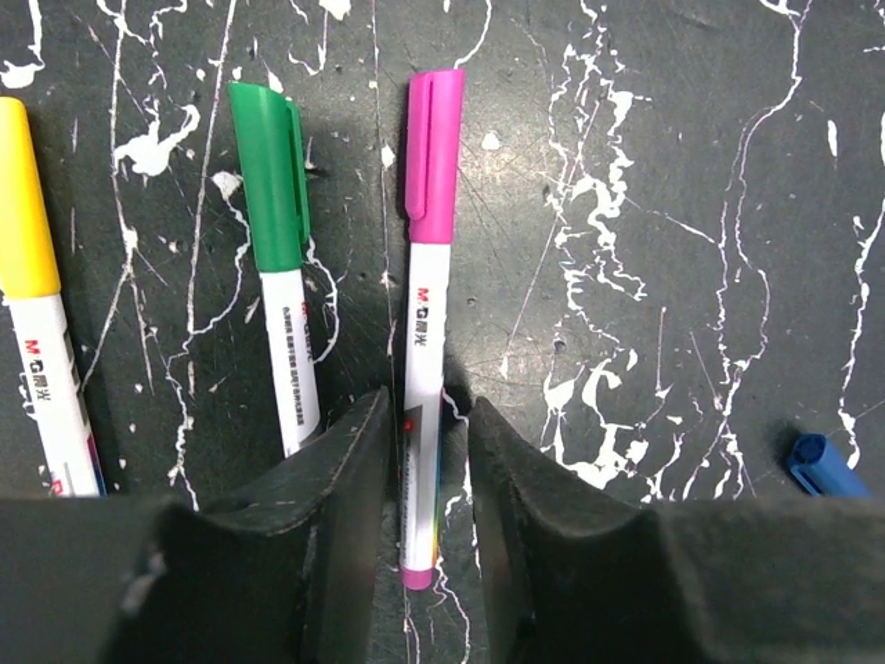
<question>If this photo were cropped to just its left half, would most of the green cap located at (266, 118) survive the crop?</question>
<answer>yes</answer>
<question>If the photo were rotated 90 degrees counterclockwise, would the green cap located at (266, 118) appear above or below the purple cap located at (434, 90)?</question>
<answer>below</answer>
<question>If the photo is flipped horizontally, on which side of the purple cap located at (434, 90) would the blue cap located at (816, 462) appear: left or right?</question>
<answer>left</answer>
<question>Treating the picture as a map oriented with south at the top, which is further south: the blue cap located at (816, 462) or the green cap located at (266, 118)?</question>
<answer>the green cap</answer>
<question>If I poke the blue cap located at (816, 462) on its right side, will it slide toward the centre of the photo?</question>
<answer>yes</answer>
